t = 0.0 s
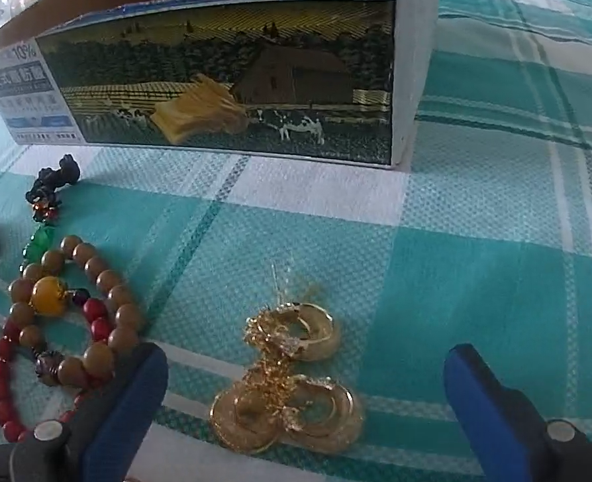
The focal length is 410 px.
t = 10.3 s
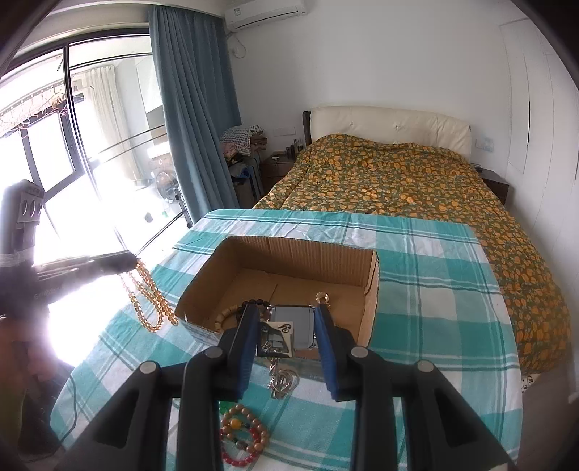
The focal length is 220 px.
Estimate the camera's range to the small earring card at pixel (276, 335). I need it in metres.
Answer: Approximately 0.106 m.
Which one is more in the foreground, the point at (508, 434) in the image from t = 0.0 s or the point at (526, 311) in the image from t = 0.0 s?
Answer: The point at (508, 434) in the image from t = 0.0 s.
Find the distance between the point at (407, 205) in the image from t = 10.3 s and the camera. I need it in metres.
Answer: Approximately 1.099 m.
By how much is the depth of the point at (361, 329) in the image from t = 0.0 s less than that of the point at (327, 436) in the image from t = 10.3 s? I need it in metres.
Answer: 0.069 m.
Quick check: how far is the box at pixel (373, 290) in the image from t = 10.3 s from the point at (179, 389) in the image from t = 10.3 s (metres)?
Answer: Approximately 0.284 m.
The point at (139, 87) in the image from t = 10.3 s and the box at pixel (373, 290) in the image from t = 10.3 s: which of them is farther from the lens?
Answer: The point at (139, 87) in the image from t = 10.3 s.
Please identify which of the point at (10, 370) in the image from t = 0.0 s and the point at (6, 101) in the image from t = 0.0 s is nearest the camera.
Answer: The point at (10, 370) in the image from t = 0.0 s.
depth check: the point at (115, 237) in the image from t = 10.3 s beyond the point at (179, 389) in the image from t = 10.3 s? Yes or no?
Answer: Yes.
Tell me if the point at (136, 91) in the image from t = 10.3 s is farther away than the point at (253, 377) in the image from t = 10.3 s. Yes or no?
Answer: Yes.
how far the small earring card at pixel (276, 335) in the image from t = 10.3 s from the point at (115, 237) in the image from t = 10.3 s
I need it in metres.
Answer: Approximately 1.807 m.
